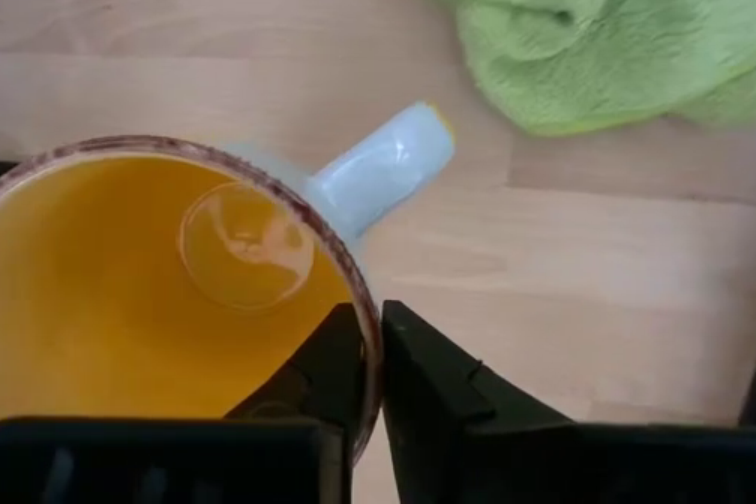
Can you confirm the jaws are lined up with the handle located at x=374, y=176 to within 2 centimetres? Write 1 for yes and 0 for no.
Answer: 0
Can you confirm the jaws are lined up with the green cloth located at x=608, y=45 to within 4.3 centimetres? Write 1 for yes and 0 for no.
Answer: 0
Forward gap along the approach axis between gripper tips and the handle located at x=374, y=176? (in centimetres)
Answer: 1.5
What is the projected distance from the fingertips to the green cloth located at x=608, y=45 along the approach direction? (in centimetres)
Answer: 7.3
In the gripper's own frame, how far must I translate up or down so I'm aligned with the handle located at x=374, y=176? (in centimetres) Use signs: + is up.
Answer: 3.1
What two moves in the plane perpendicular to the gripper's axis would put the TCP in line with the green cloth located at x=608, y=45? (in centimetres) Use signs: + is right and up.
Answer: [8.2, 6.1]
